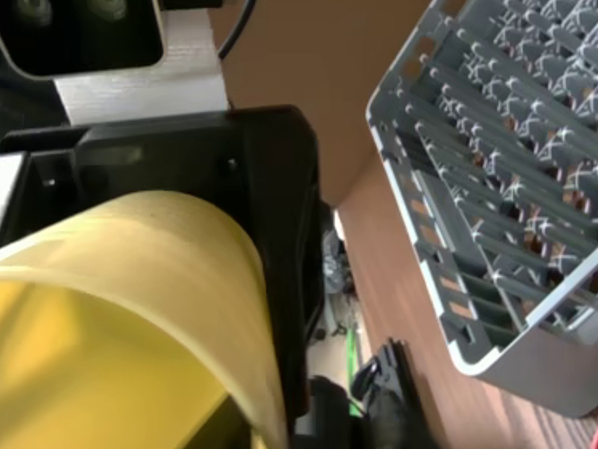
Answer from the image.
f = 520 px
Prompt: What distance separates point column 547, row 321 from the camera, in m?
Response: About 0.339 meters from the camera.

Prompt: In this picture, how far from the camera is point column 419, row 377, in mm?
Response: I'd estimate 575 millimeters.

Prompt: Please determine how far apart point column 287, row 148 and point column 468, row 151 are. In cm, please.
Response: 48.8 centimeters

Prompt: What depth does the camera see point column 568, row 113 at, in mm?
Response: I'd say 469 millimeters.

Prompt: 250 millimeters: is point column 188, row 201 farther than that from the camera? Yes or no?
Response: No.

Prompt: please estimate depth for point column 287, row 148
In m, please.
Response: Point column 287, row 148 sits about 0.147 meters away.

